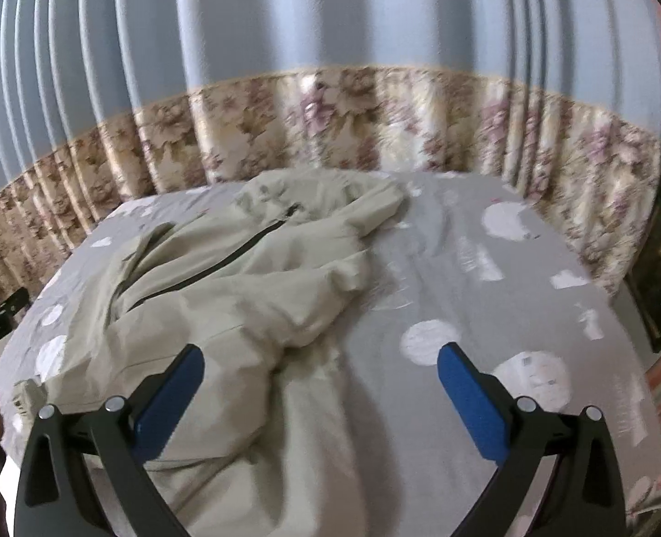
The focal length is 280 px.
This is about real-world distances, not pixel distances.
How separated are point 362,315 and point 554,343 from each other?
229mm

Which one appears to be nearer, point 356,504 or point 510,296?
point 356,504

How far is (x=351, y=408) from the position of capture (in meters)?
0.221

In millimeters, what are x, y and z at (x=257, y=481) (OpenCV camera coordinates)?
(-51, 156, 159)

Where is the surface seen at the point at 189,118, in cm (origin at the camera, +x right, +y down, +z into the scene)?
(-37.7, -40.4, 61.6)

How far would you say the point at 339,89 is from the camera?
547 mm

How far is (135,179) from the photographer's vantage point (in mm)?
639

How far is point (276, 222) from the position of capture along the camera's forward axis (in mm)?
414

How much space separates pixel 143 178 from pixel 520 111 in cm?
102.3

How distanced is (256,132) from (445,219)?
490 millimetres

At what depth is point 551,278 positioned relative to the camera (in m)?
0.309

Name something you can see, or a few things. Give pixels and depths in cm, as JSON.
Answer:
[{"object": "jacket", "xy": [236, 291], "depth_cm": 25.8}]

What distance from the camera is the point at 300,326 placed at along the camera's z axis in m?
0.245

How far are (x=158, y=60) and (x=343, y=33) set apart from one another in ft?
1.462

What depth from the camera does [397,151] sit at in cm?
65.3

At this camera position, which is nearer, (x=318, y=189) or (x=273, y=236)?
(x=273, y=236)

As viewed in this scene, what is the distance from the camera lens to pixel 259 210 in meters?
0.432

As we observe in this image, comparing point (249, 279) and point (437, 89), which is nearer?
point (249, 279)
